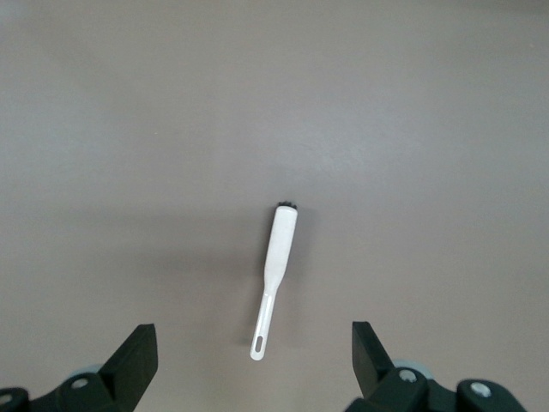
- measured depth of the spot at pixel 244,203 (inches): 25
- the spot at pixel 353,344 observed depth (inches): 9
- camera range to the spot at pixel 196,329 (inches): 26
- point-to-point distance the spot at pixel 353,344–the spot at pixel 493,279 (inches): 22
